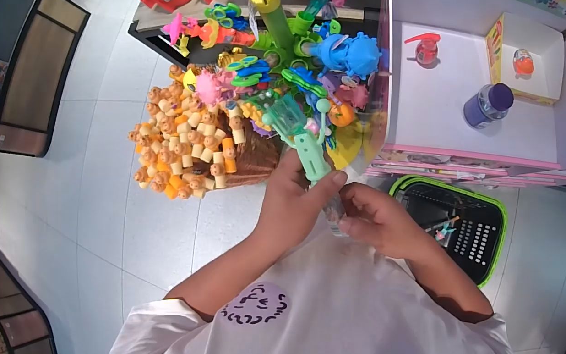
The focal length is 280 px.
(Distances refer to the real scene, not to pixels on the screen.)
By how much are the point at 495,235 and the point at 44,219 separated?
3.152 m

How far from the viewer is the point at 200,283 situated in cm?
34.7

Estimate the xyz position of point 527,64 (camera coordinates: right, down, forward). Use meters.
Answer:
(0.516, -0.238, 0.394)

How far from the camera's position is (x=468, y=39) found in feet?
1.518

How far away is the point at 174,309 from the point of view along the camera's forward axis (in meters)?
0.331

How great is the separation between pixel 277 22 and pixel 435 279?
1.534ft

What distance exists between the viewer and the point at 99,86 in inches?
70.30

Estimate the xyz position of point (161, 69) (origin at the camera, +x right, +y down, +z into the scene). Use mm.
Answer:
(-813, -708, 1658)

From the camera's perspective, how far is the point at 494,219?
88.0 cm

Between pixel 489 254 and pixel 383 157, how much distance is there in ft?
2.186

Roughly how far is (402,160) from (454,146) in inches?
10.55

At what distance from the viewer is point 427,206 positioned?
1.263 meters

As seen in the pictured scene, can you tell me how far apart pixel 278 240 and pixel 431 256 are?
20.1cm

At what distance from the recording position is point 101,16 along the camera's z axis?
75.48 inches

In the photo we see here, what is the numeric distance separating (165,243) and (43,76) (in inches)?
70.37

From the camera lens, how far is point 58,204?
1764 millimetres

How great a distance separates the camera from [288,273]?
0.324 meters

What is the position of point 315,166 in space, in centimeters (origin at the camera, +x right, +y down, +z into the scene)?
(3.4, -1.1, 29.6)
